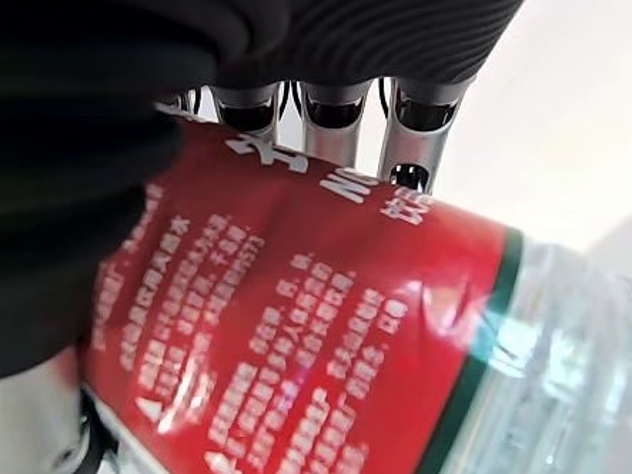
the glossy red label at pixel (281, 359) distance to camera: 0.072 meters
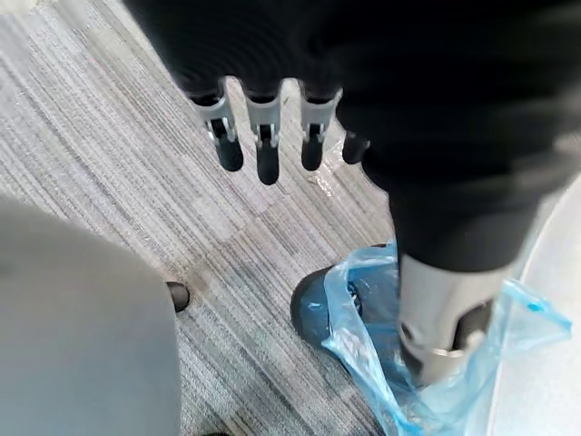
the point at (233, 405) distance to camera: 0.521 meters
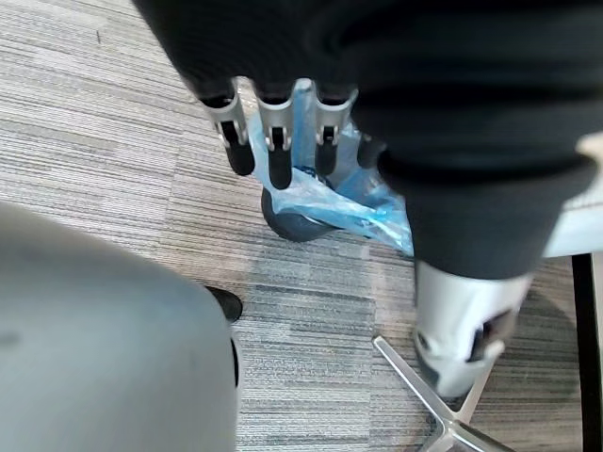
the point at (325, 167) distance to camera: 0.178 meters
